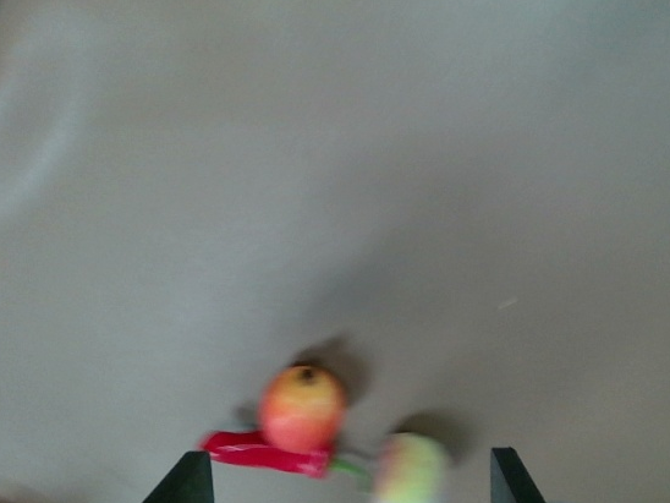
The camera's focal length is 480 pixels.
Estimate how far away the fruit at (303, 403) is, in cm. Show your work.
Actual size ≈ 7.9 cm
Opposite edges: (291, 450), (313, 366)
Apparent size = √((313 - 291)² + (450 - 366)²) = 87 px
Depth = focal length · actual size / apparent size = 480 · 7.9 / 87 = 43.6 cm
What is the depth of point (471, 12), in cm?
33.6
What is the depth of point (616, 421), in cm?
44.6
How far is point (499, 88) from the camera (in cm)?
35.2
